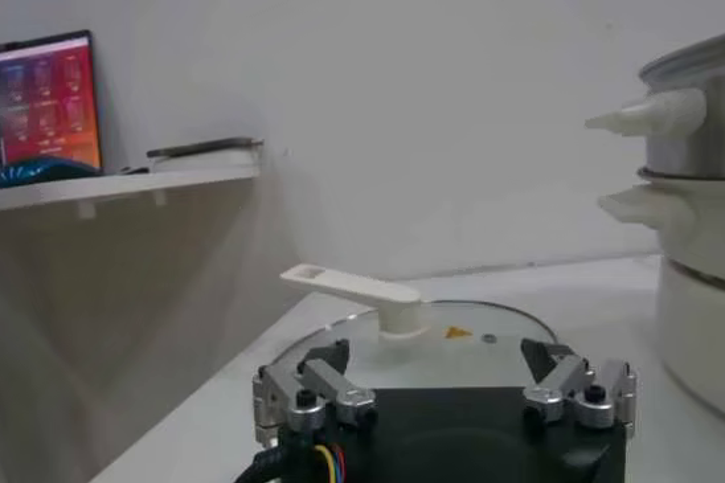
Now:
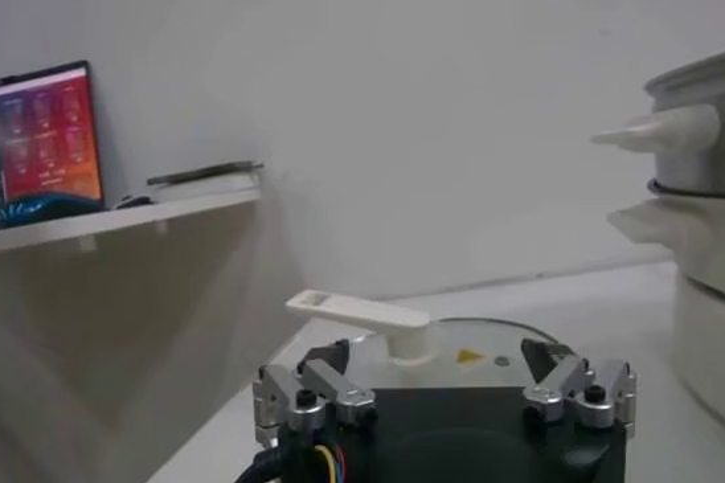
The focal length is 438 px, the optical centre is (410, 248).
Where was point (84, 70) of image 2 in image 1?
[86, 40]
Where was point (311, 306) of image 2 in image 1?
[305, 279]
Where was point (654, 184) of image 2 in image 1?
[643, 170]
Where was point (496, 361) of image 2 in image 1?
[484, 339]
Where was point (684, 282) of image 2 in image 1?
[667, 266]
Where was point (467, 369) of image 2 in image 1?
[456, 346]
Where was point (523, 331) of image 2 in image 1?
[513, 315]
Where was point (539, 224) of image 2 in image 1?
[534, 212]
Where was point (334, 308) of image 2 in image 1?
[327, 282]
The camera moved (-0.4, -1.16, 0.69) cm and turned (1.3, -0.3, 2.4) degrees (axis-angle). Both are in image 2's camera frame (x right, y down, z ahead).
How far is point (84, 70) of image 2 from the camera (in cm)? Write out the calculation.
Same point in image 1: (86, 40)
Lens distortion: small
Without the rotation = (86, 40) rotated by (-1.3, 0.3, -2.4) degrees = (85, 66)
Shift in y = 66 - 70 = -4 px, too small to triangulate
Depth ≈ 69.5 cm
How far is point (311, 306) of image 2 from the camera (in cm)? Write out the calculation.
Same point in image 1: (305, 279)
Lens distortion: small
Without the rotation = (305, 279) rotated by (-1.3, 0.3, -2.4) degrees = (309, 293)
Shift in y = 293 - 306 = -13 px
Pixels from centre = 293 - 248 = 45 px
Depth = (focal length * move down - pixels from centre * move ahead) / shift = (438 * (-1.16) - 45 * 0.69) / (-13) = (-508.08 - 31.05) / (-13) = -539.13 / (-13) = 41.5 cm
